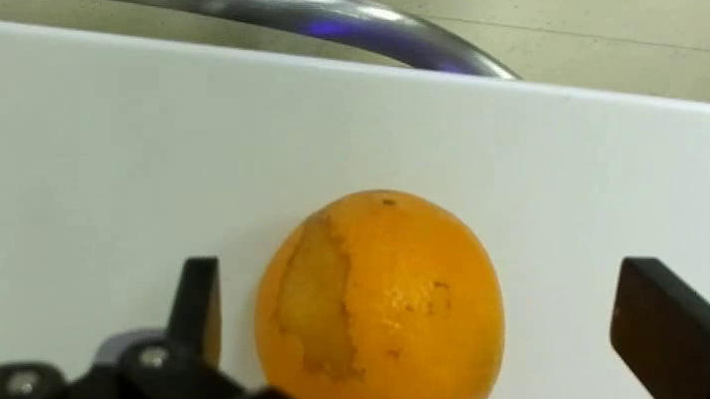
Query: What's the camera's distance to pixel (632, 63)?
[A] 1.234 metres
[B] 1.782 metres
Result: A
Query: What is the true 3D distance from pixel (393, 325) to pixel (413, 61)?
[A] 0.183 metres
[B] 0.283 metres
[C] 0.118 metres
[D] 0.076 metres
Result: A
Query: Which object, pixel (469, 341) or pixel (214, 136), has more distance to the camera?
[A] pixel (469, 341)
[B] pixel (214, 136)
Result: B
Query: Please estimate how far pixel (214, 136) lies from pixel (469, 341).
[A] 0.027 metres
[B] 0.123 metres
[C] 0.058 metres
Result: B
Query: How far is pixel (301, 129) from me, looking through this camera?
[A] 0.466 metres
[B] 0.283 metres
Result: B
Query: For pixel (198, 39) and pixel (393, 325), which is farther from the camera?
[A] pixel (393, 325)
[B] pixel (198, 39)
Result: B
Query: depth from camera for pixel (413, 61)
[A] 0.145 metres
[B] 0.365 metres
[C] 0.230 metres
Result: B
